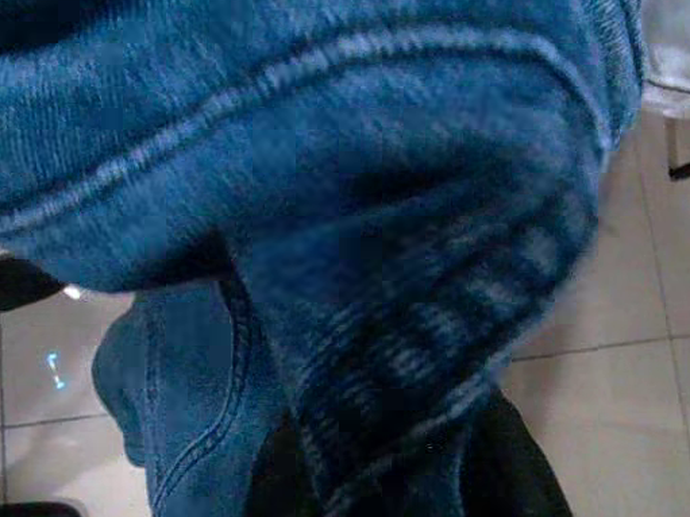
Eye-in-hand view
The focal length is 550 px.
(1) which one closer to camera, pixel x=343, y=280 or pixel x=6, y=456?
Solution: pixel x=343, y=280
(2) depth of pixel x=77, y=47
I need it in inches.
Solution: about 2.6 inches
(3) How far does pixel x=519, y=424 lie from the point of view of this shot in inches?
Solution: about 2.7 inches
(4) Depth-wise, which is further back, pixel x=559, y=70 or pixel x=22, y=373?
Solution: pixel x=22, y=373
(5) depth from camera for pixel x=336, y=64
I need it in inches.
Solution: about 2.4 inches
(6) Calculate the distance from pixel x=559, y=70 to pixel x=343, y=280. I need it in inches.
Solution: about 1.5 inches
